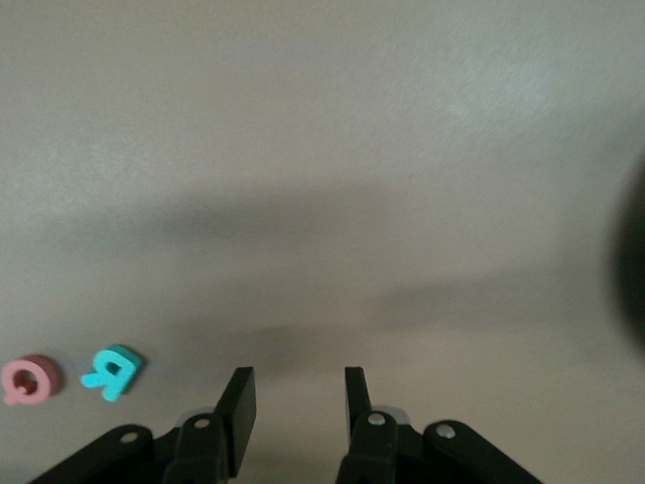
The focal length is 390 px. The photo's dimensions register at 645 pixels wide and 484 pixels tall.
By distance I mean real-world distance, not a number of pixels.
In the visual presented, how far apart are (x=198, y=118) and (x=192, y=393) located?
173 mm

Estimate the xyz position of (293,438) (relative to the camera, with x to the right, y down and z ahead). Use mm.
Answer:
(-21, 129, 257)

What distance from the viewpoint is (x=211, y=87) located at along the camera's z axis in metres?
0.214

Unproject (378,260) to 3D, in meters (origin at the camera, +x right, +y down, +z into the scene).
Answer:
(0.031, 0.010, 0.228)

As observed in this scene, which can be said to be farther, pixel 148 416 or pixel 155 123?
pixel 148 416

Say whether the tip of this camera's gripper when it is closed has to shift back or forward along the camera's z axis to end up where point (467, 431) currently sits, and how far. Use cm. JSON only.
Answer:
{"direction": "back", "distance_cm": 5.7}

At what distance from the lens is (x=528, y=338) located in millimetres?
232

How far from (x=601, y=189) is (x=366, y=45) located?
0.491 ft

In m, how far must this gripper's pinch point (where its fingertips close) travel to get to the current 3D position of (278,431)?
0.114

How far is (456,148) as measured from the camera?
21.3cm

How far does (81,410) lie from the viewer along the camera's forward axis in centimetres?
26.4

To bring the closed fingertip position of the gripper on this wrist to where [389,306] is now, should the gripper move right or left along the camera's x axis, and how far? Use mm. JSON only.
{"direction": "right", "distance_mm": 49}

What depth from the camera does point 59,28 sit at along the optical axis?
213mm

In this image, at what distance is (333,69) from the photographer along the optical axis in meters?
0.209

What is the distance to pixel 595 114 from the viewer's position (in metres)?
0.204

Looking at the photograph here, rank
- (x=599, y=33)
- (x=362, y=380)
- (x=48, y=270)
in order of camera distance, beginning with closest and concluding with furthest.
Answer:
1. (x=362, y=380)
2. (x=599, y=33)
3. (x=48, y=270)

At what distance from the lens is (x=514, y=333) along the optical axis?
0.232m

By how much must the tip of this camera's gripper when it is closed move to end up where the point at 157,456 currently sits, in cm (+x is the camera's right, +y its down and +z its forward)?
(-3.5, -0.1, -5.7)

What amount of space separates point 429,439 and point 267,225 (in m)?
0.152

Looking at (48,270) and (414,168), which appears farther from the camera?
(48,270)

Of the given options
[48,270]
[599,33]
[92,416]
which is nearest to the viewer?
[599,33]

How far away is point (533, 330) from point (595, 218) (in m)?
0.072

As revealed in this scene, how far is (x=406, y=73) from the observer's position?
20.7 centimetres

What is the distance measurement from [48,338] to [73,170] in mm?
113

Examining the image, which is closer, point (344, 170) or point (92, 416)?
point (344, 170)

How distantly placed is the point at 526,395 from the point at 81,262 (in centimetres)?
28.9

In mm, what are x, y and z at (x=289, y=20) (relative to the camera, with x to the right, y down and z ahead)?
(-19, -118, 205)
